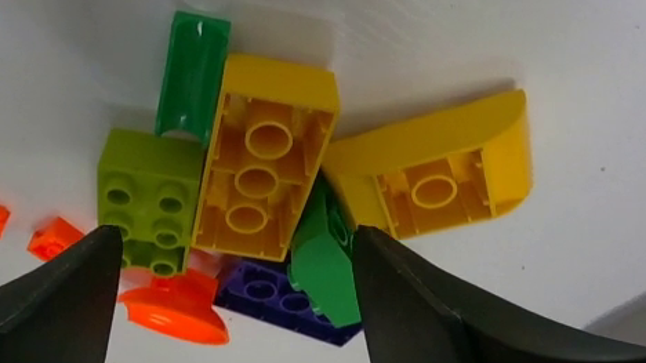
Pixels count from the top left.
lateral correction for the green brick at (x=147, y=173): left
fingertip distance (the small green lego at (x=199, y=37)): 5.5 cm
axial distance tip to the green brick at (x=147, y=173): 2.4 cm
